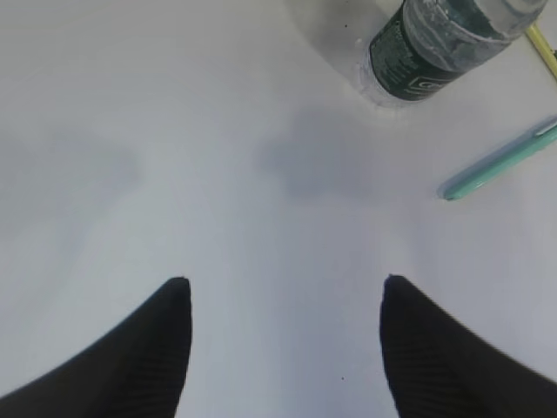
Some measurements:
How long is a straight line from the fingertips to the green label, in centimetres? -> 19.9 cm
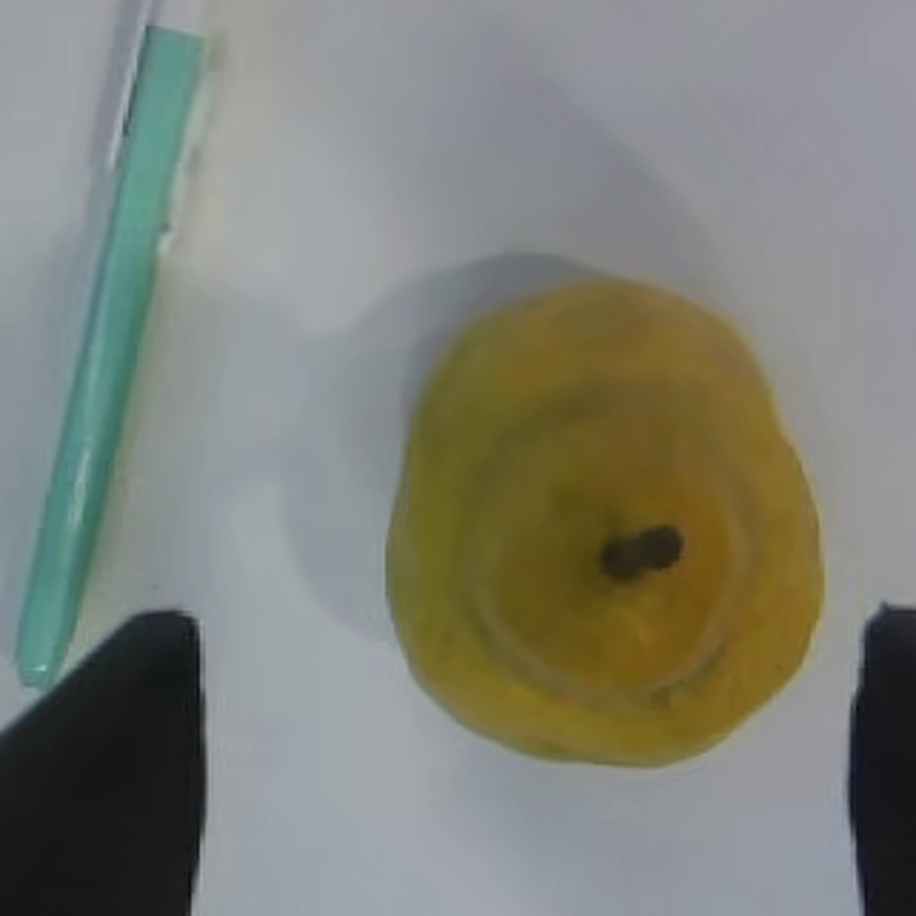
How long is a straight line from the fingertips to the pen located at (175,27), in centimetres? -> 13.6 cm
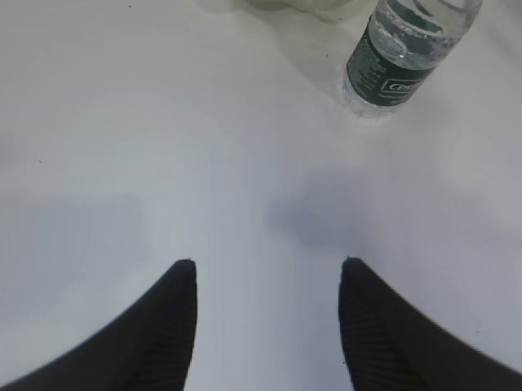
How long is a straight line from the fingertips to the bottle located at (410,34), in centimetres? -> 20.6 cm
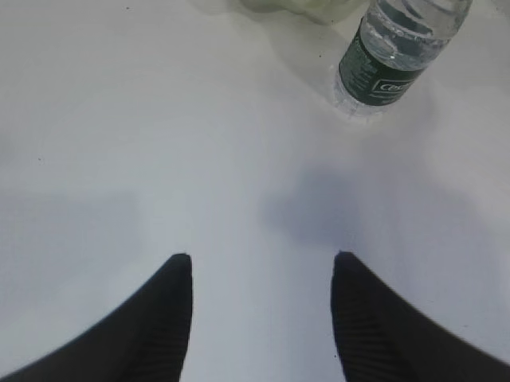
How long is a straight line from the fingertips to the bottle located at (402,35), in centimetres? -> 20.6 cm
